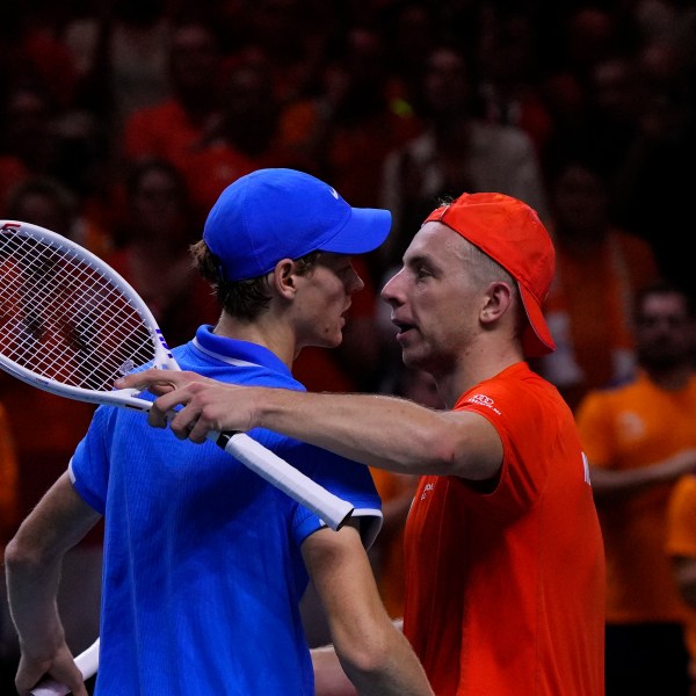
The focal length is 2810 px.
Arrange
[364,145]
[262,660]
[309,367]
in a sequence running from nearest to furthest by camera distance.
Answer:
1. [262,660]
2. [309,367]
3. [364,145]

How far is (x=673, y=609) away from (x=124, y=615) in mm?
6485

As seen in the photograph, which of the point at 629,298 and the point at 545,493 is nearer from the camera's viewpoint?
the point at 545,493

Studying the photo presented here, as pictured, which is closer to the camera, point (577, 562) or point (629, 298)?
point (577, 562)

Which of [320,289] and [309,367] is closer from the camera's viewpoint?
[320,289]

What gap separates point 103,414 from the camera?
19.3ft

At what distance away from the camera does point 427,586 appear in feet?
20.5

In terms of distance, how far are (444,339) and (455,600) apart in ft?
2.08

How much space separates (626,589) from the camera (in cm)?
1190

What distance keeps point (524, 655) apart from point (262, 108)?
8.47m

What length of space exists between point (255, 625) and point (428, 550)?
0.96 metres

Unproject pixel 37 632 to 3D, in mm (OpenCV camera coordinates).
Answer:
(-703, 645, 6363)

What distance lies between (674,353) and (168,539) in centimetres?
721

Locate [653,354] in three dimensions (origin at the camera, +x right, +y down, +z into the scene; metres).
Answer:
(1.35, 0.03, 12.45)

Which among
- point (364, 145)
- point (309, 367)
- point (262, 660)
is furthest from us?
point (364, 145)

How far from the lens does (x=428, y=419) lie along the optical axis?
5.47 metres

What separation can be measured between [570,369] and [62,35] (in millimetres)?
5044

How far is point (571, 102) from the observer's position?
1703 centimetres

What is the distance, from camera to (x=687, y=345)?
12578 millimetres

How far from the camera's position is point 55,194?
1262 cm

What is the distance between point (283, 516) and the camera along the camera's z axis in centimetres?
537

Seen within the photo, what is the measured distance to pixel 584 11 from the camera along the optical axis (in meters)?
18.3

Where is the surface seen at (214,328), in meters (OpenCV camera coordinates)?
(-0.28, -0.04, 5.88)
